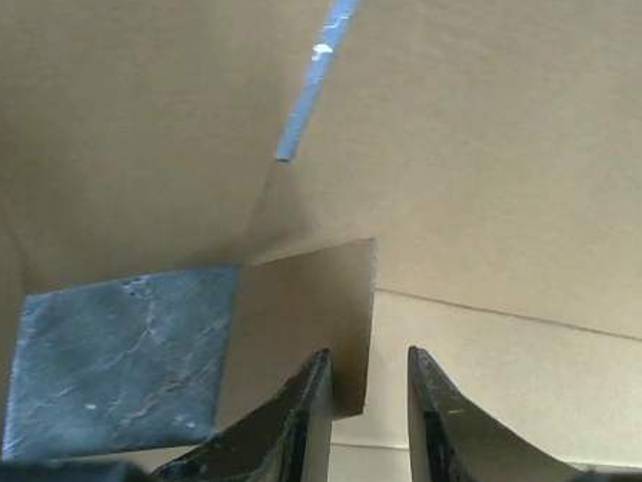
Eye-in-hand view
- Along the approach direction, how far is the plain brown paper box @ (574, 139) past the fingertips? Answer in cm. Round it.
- 3 cm
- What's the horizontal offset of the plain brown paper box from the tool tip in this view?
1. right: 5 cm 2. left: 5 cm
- 1.
